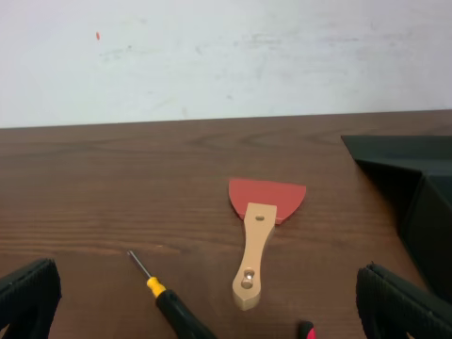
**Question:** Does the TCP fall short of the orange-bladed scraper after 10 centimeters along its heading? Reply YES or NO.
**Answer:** YES

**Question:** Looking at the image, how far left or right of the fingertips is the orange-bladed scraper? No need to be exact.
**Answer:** 7 centimeters to the right, more or less.

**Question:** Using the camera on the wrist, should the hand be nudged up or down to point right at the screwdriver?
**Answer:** I'd say down.

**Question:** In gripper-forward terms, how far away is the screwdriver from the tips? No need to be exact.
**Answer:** About 10 centimeters, forward only.

